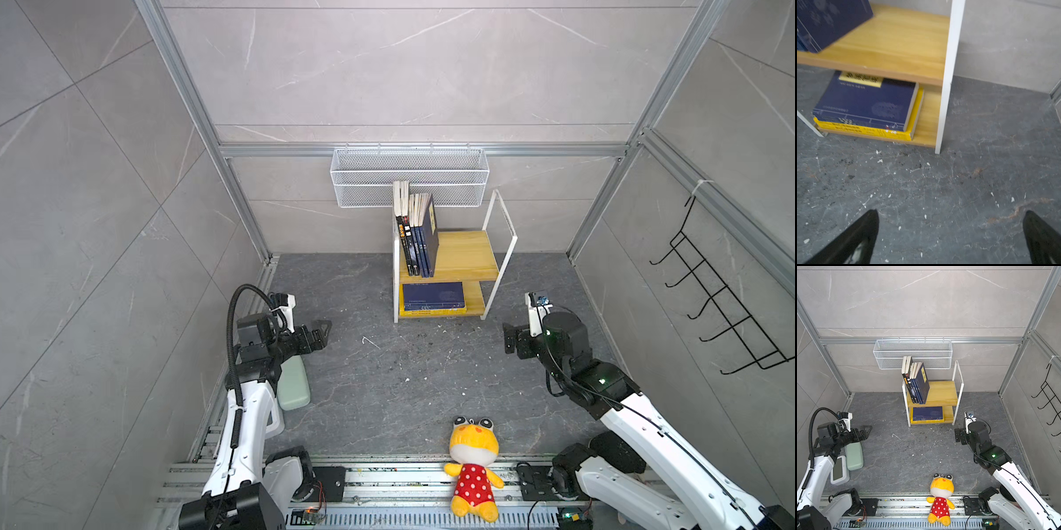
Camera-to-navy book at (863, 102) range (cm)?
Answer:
around 31.3 centimetres
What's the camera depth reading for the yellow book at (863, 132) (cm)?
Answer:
around 32.8 centimetres
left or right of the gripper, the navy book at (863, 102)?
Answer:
left
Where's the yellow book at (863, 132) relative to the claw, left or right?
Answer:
left
